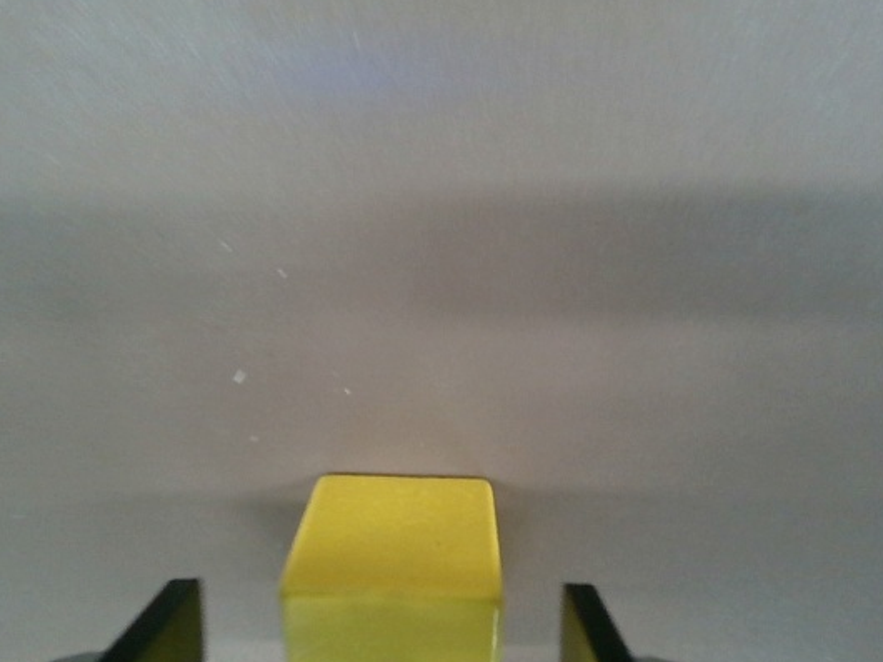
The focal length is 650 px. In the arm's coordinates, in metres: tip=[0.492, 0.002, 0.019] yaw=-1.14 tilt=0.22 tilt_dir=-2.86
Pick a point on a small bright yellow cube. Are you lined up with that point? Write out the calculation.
Small bright yellow cube: pixel (390, 632)
Spot straight below the gripper: (388, 602)
Error right in the picture ≈ 0.002 m
Error up in the picture ≈ 0.010 m (as if seen from straight overhead; perspective puts the point's pixel below the landing spot)
Picture right, in the arm's axes = (cos(yaw), sin(yaw)) = (cos(-1.14), sin(-1.14)) = (0.418, -0.909)
Picture up, in the arm's axes = (-sin(yaw), cos(yaw)) = (0.909, 0.418)
Move = error right × picture right + error up × picture up = 0.002 × (0.418, -0.909) + 0.010 × (0.909, 0.418) = (0.010, 0.002) m
Goal = tip + move = (0.492, 0.002) + (0.010, 0.002) = (0.502, 0.004) m
Length of the move = √(0.010² + 0.002²) = 0.010 m
Lined up (within 0.02 m)? 0.010 < 0.02, so yes
